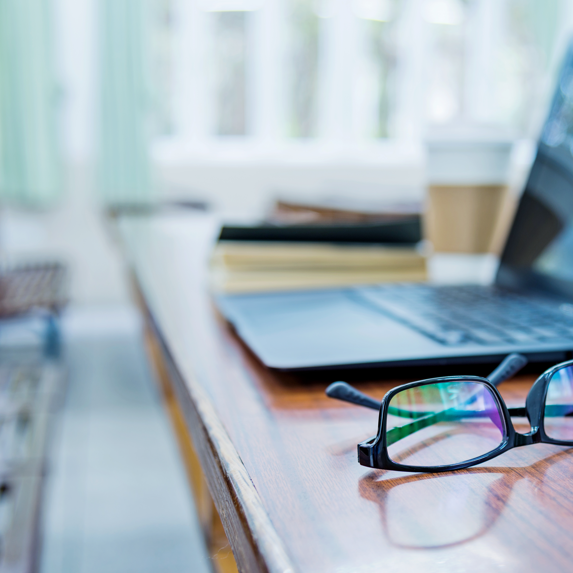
Find the distance between the black eyeglasses near (485, 416) and the eyeglass lens near (443, 423).
About 31 millimetres apart.
Which is further into the scene, the laptop keyboard near (482, 315) or pixel (527, 209)?
Pixel (527, 209) sits farther back.
At what distance from the camera does the eyeglass frame near (512, 436) appear?
Approximately 469 millimetres.
What's the camera's distance to the eyeglass lens near (443, 423)?
Close to 511 millimetres.
is the camera less than 400 millimetres away from pixel (285, 234)
(Y/N)
N
The eyeglass frame near (512, 436) is how far from the laptop keyboard near (482, 315)?
roughly 234 millimetres
